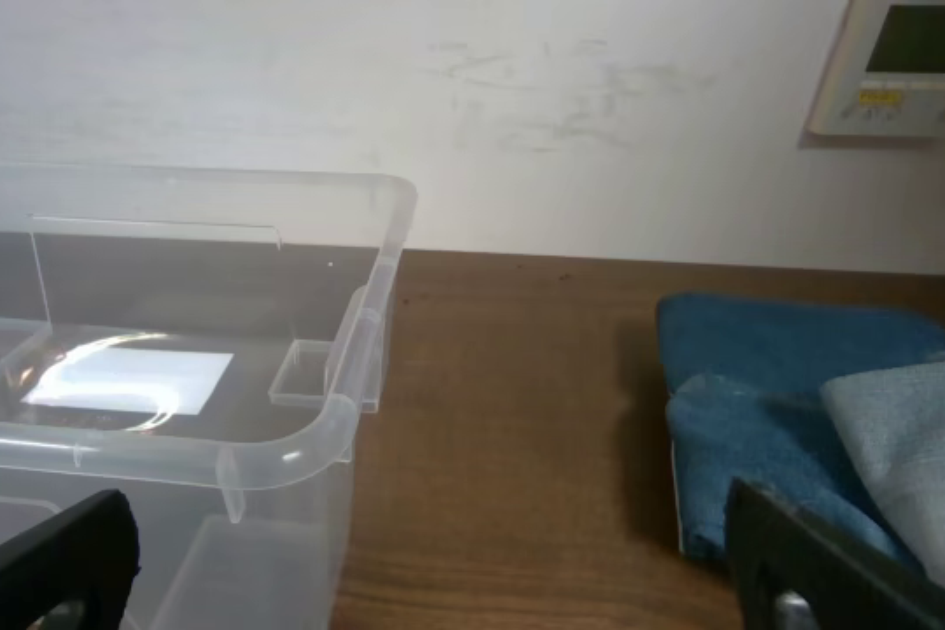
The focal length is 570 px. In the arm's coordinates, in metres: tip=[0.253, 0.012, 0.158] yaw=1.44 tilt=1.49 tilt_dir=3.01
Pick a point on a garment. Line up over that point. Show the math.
Garment: at (898, 408)
Going straight down, the gripper lands: below the image
Error right in the image ≈ 0.229 m
Error up in the image ≈ 0.142 m
Image right, in the arm's axes = (cos(yaw), sin(yaw)) = (cos(1.44), sin(1.44)) = (0.130, 0.991)
Image up, in the arm's axes = (-sin(yaw), cos(yaw)) = (-0.991, 0.130)
Move = error right · image right + error up · image up = 0.229 · (0.130, 0.991) + 0.142 · (-0.991, 0.130) = (-0.111, 0.245) m
Goal = tip + move = (0.253, 0.012) + (-0.111, 0.245) = (0.142, 0.257) m
Length of the move = √((-0.111)² + 0.245²) = 0.269 m
Lined up to begin with (within 0.02 m)? 0.269 ≥ 0.02, so no
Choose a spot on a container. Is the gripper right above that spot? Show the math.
Container: at (125, 317)
Going straight down, the gripper lands: below the image
Error right in the image ≈ -0.227 m
Error up in the image ≈ 0.332 m
Image right, in the arm's axes = (cos(yaw), sin(yaw)) = (cos(1.44), sin(1.44)) = (0.130, 0.991)
Image up, in the arm's axes = (-sin(yaw), cos(yaw)) = (-0.991, 0.130)
Move = error right · image right + error up · image up = -0.227 · (0.130, 0.991) + 0.332 · (-0.991, 0.130) = (-0.359, -0.182) m
Goal = tip + move = (0.253, 0.012) + (-0.359, -0.182) = (-0.106, -0.170) m
Length of the move = √((-0.359)² + (-0.182)²) = 0.402 m
Lined up (within 0.02 m)? 0.402 ≥ 0.02, so no
